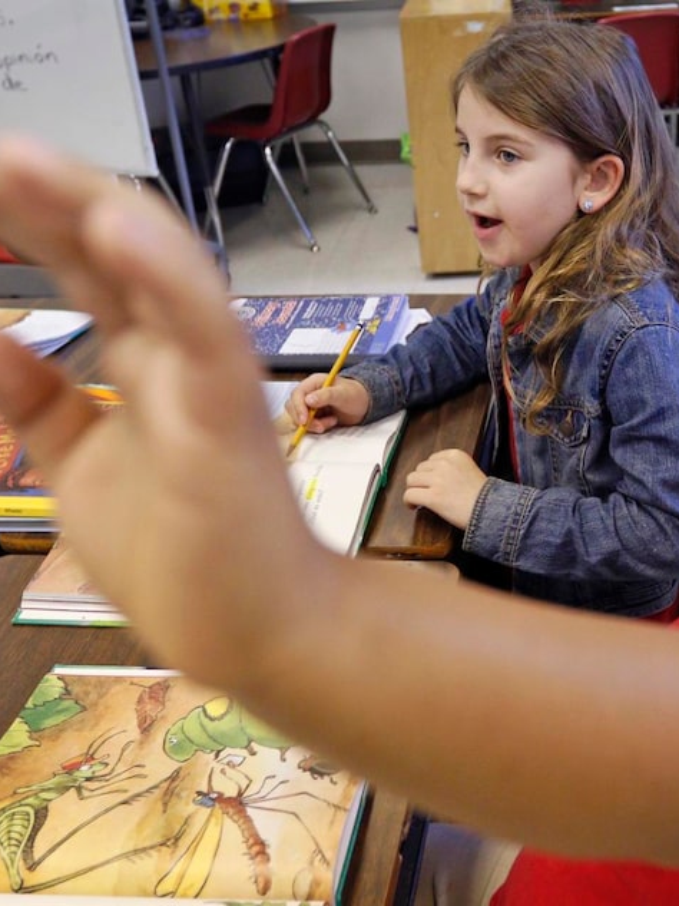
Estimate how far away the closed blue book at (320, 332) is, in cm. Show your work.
Edge pixels: (237, 314), (408, 311)
Actual span ≈ 26.6 cm
Span in the image = √((408 - 237)² + (314 - 311)²) = 171 px
Focal length ≈ 980 px
Depth = focal length × actual span / span in the image = 980 × 26.6 / 171 = 152.4 cm
